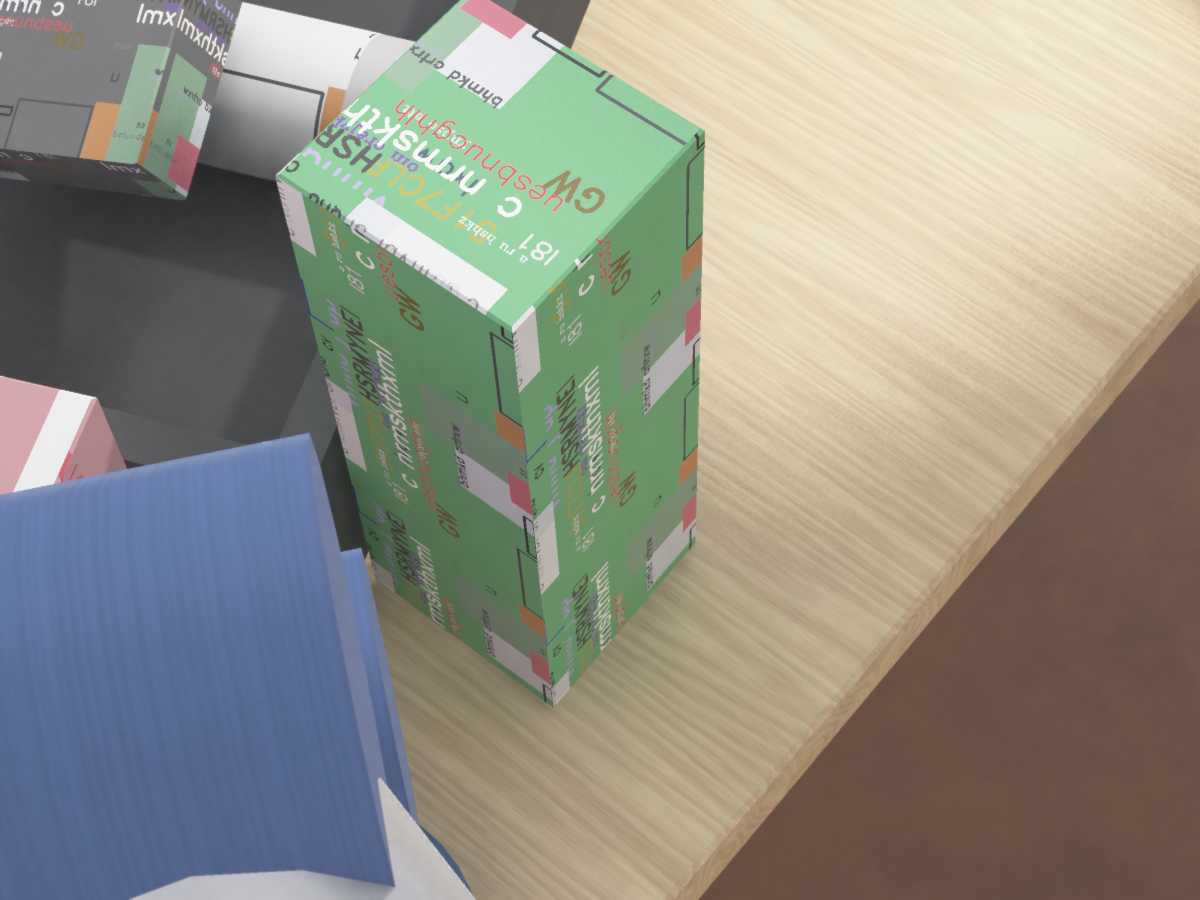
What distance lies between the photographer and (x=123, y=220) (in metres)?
0.744

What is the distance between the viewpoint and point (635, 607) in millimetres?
668

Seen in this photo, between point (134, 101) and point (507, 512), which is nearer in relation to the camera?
point (507, 512)

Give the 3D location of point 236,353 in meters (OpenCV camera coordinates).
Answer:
(-0.115, -0.031, 0.717)

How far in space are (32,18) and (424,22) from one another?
14.7 cm

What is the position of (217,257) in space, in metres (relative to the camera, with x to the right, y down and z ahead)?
(-0.124, -0.063, 0.736)

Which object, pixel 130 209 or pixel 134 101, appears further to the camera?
pixel 130 209

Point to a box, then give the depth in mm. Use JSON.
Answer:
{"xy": [510, 335], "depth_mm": 485}

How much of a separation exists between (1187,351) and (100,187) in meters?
0.898

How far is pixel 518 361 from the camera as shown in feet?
1.621

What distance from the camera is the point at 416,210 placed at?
1.636ft

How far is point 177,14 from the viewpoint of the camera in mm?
671

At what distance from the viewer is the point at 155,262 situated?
0.736 metres

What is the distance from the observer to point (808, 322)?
2.366 feet

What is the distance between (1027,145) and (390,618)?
26.7 centimetres

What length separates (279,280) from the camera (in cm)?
73.1

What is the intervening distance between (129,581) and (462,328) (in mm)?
212
